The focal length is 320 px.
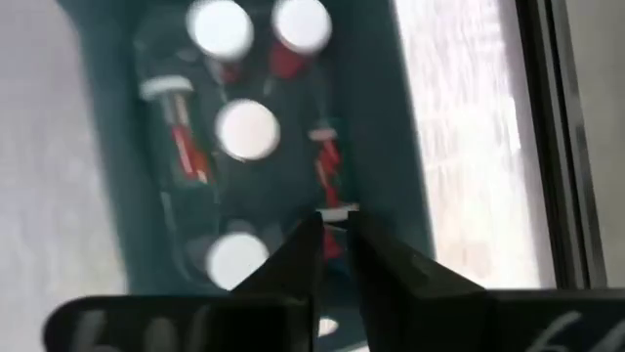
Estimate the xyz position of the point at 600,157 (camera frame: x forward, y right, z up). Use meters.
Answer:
(0.291, 0.269, 0.016)

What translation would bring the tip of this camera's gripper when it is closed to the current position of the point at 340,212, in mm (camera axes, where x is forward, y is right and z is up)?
(86, 8, -4)

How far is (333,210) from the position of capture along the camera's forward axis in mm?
198

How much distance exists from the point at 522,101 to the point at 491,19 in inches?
2.74

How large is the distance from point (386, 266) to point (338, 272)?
0.125 meters

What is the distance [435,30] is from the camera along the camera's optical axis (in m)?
0.237

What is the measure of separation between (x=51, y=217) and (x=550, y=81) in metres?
0.356

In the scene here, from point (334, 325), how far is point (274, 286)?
11.3 cm

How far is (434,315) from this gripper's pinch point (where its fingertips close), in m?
0.060

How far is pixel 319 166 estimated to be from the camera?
208 millimetres

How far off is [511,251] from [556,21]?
186 mm

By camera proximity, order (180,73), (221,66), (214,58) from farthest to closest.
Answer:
(180,73) > (221,66) > (214,58)

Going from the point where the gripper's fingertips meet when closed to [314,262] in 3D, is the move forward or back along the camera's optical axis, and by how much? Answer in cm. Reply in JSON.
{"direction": "back", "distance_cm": 3.9}

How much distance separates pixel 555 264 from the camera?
0.846 ft

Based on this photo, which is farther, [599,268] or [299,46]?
[599,268]

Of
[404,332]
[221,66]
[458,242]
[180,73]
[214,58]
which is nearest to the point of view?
[404,332]

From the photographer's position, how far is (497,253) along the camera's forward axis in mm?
249

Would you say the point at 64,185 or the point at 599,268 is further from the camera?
the point at 599,268

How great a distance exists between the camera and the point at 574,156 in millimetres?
248

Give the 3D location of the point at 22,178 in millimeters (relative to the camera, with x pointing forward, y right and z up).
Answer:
(181, -166, -2)

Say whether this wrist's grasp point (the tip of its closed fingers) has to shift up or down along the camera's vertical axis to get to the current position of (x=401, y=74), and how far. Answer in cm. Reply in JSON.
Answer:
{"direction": "up", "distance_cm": 6.4}

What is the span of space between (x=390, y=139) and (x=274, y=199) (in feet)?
0.283

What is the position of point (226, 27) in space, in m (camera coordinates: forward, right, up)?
(0.143, -0.038, 0.066)

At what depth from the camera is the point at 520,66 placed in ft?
0.830

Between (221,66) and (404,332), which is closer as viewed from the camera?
(404,332)

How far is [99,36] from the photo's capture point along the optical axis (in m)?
0.156

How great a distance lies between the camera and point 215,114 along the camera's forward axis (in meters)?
0.201
